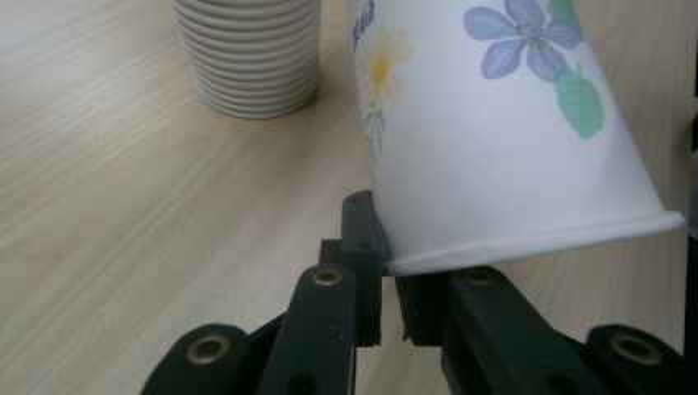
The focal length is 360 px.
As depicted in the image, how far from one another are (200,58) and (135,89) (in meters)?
0.058

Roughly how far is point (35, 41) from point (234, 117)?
13.6cm

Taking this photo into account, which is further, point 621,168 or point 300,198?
point 300,198

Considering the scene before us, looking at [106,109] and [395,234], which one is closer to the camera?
[395,234]

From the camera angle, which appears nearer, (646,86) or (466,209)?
(466,209)

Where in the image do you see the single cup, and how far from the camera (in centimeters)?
[501,139], 6.7 centimeters

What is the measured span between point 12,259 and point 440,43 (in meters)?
0.181

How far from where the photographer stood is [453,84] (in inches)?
2.81

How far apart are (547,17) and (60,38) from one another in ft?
0.887

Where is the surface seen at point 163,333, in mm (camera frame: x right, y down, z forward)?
(-71, 52, 136)

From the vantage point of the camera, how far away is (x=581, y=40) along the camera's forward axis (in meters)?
0.071

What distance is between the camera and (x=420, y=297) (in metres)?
0.079

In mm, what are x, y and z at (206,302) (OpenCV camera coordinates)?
(-58, 42, 144)

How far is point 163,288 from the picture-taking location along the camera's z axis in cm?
14.5

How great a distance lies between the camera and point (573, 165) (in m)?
0.064

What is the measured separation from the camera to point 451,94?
71 mm

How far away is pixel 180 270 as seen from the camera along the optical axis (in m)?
0.150

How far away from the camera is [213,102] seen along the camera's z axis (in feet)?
0.641
